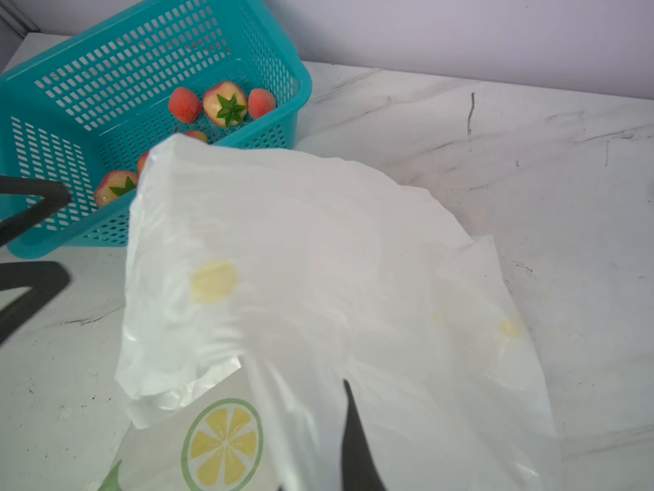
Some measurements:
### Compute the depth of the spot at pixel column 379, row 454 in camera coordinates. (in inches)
7.3 in.

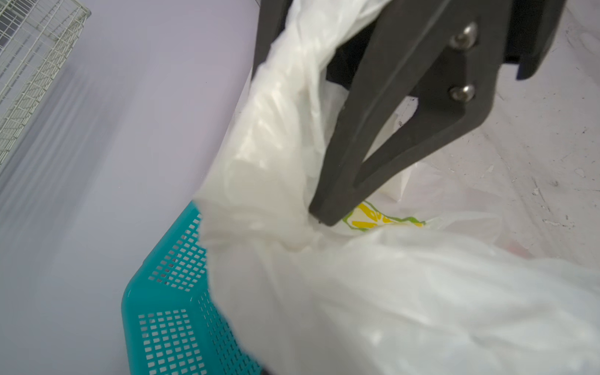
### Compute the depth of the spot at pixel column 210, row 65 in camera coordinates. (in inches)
23.2 in.

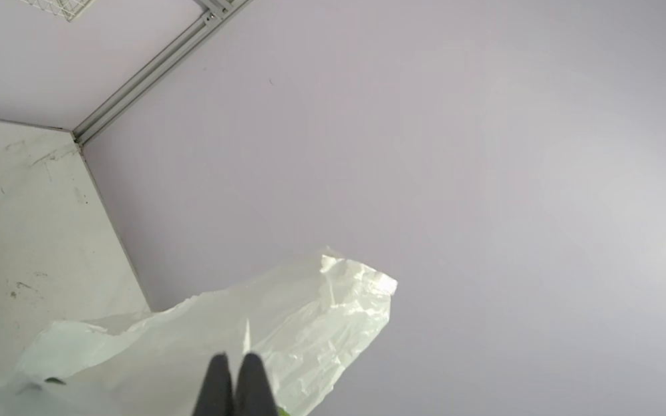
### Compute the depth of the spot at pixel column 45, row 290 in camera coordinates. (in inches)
23.2 in.

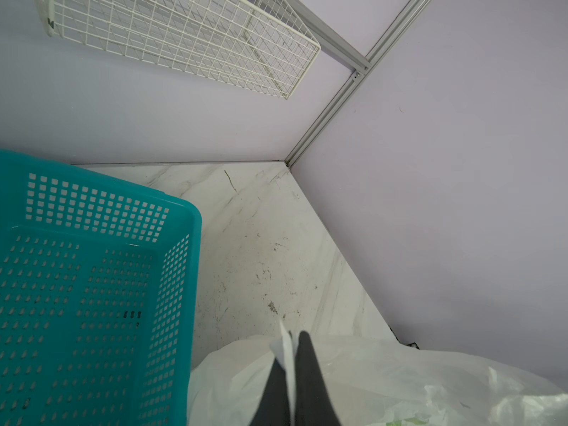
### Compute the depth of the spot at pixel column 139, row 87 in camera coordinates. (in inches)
16.4 in.

